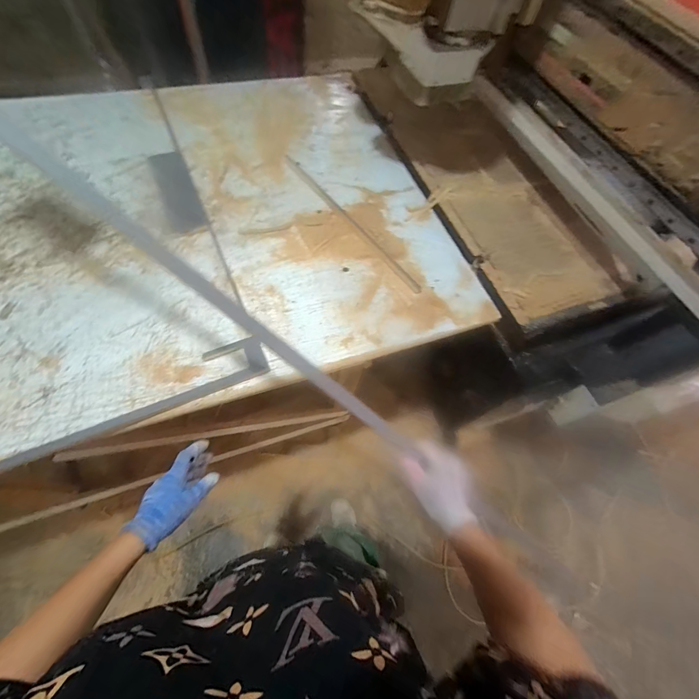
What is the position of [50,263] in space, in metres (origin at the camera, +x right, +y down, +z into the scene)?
(-0.774, -0.223, 0.838)

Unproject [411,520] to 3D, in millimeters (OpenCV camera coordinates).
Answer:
(245, 674, 1280)

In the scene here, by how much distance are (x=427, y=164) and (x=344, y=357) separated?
736 mm

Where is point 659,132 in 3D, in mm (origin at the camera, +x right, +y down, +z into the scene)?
(650, -455, 679)

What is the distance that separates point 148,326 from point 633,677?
2.077m

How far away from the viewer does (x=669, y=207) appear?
69.0 cm

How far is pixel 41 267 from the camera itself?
32.67 inches

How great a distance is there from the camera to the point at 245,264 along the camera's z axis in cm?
83.8

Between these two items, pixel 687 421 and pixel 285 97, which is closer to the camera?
pixel 285 97

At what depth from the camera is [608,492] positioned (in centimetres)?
143.6

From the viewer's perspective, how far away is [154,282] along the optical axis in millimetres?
798

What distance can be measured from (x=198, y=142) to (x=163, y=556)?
4.968ft

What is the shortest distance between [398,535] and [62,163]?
5.693 feet

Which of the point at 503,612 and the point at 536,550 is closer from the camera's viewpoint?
the point at 503,612

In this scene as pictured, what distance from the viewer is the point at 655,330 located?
744 mm

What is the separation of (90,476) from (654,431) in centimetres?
259.7

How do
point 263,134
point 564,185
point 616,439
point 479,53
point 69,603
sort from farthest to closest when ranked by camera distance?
point 616,439 → point 263,134 → point 564,185 → point 479,53 → point 69,603

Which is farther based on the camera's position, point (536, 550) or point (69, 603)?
point (536, 550)

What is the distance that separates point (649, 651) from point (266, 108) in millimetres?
2517

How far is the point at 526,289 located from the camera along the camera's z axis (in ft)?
2.723

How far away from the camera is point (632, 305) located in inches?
35.49

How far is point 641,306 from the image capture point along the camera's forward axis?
88.4cm

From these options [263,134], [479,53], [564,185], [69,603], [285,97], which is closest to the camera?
[69,603]
